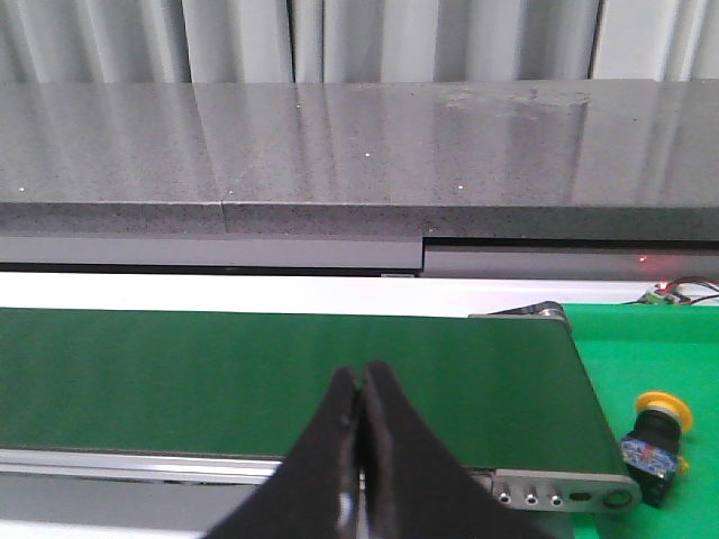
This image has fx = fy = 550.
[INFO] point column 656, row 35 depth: 990 mm.
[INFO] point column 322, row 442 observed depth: 83 mm.
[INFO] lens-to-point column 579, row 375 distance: 381 mm.
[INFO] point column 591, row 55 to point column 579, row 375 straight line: 845 mm.
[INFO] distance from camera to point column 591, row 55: 1034 mm.
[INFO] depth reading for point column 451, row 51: 1043 mm.
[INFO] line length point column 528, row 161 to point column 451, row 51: 458 mm.
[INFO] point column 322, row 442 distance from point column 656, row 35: 1133 mm.
